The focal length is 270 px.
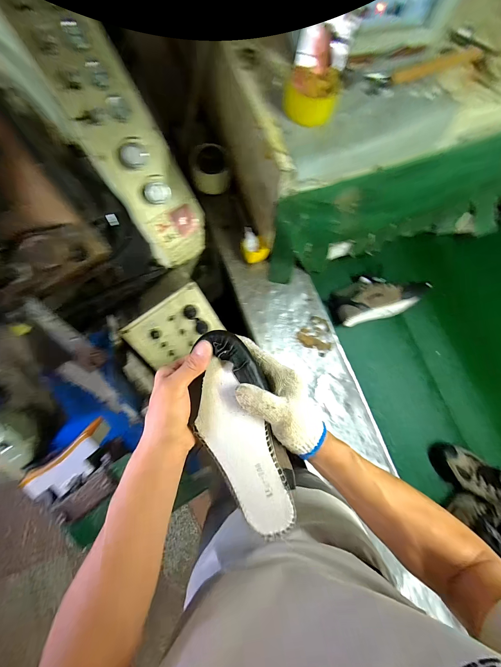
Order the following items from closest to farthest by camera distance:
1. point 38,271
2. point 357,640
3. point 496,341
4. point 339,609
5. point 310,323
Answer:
1. point 357,640
2. point 339,609
3. point 38,271
4. point 310,323
5. point 496,341

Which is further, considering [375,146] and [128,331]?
[128,331]

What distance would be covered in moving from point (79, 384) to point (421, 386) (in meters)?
0.963

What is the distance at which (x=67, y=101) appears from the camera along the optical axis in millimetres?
646

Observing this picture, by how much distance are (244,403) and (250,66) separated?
26.44 inches

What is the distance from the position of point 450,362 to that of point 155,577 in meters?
0.920

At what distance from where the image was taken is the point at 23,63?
1.838ft

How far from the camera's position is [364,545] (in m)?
0.404

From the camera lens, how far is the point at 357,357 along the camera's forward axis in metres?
0.859

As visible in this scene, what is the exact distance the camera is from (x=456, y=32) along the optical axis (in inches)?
22.25

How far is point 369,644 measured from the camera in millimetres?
210

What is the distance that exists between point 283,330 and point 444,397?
546mm

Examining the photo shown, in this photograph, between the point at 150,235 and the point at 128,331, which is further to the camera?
the point at 150,235

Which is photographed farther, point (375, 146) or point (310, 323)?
point (310, 323)

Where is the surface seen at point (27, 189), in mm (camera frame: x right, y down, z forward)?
(-273, -177, 330)

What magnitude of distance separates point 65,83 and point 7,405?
2.431ft

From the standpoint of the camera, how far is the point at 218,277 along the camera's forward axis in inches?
40.66

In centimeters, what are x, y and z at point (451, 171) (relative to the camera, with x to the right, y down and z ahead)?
(58.5, -47.3, 78.3)

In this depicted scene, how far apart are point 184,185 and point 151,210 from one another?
0.126 meters

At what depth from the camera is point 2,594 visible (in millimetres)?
1267

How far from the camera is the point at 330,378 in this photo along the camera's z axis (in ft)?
2.561

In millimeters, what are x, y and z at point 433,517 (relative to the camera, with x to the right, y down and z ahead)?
(220, 221, 324)

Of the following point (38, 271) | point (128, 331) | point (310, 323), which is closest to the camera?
point (38, 271)
